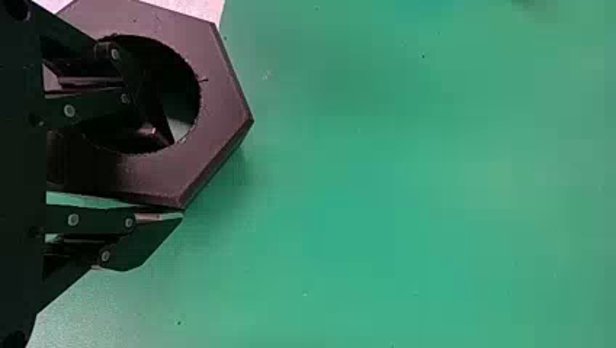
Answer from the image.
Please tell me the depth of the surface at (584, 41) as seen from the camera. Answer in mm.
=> Its depth is about 326 mm.
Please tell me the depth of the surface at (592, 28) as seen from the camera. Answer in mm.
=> Its depth is about 328 mm.
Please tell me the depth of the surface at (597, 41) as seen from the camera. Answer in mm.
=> Its depth is about 329 mm.
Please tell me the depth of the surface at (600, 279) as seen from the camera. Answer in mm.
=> Its depth is about 291 mm.
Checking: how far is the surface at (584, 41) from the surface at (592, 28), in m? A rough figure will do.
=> Approximately 0.02 m.
